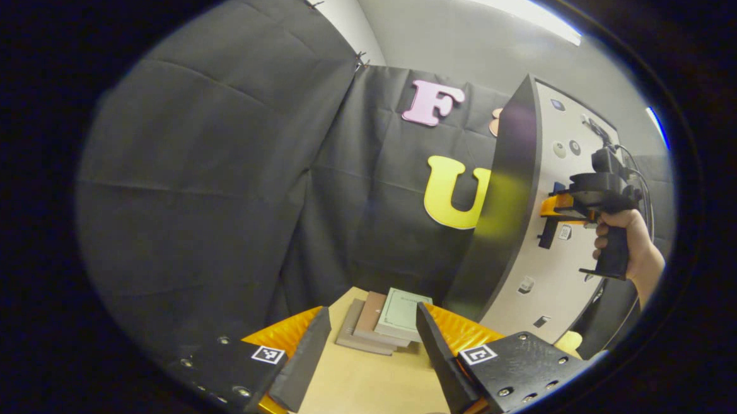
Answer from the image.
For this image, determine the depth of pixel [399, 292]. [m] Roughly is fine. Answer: It's roughly 0.69m from the lens.
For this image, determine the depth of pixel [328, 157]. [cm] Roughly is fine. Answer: Estimated at 94cm.
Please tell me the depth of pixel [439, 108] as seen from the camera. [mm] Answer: About 922mm.
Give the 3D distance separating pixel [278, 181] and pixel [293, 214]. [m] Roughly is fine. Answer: About 0.19m.
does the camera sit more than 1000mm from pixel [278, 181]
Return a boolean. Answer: false
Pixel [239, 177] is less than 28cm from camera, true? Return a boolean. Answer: false
